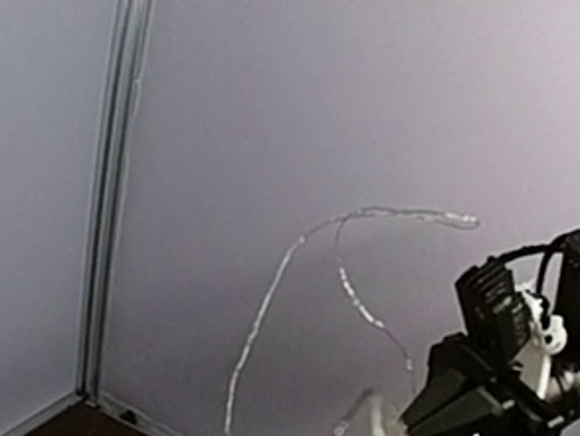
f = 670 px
[request] What's the distance from my viewpoint to point 468,316 in mm? Number only.
[reply] 359
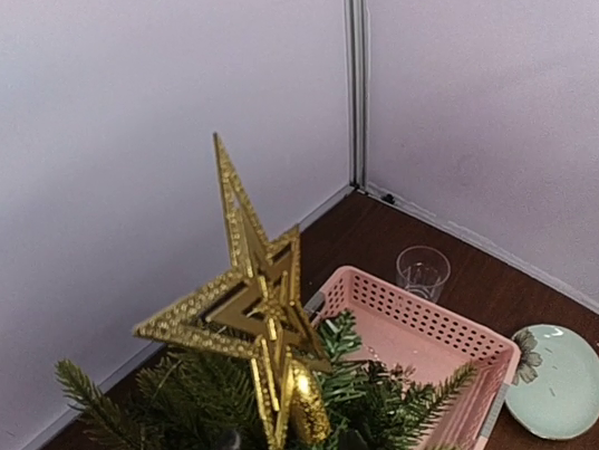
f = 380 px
[request] What's the distance from my viewpoint to point 524,73 in mm? Number only.
[reply] 494
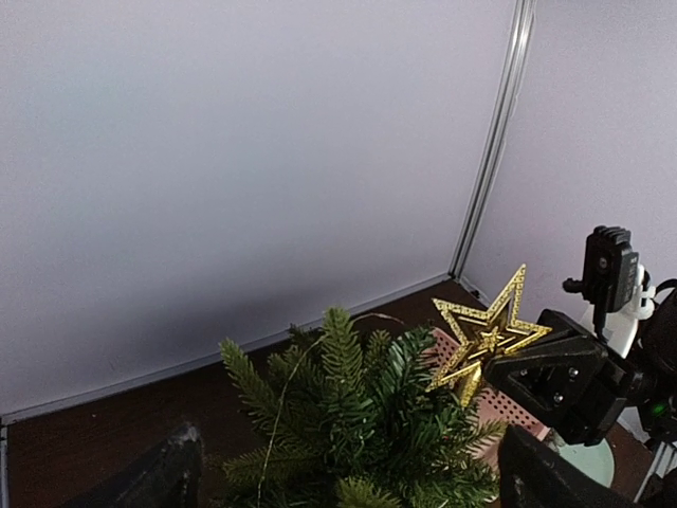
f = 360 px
[request] What's the distance from my viewpoint to point 391,129 in mm? Number only.
[reply] 616
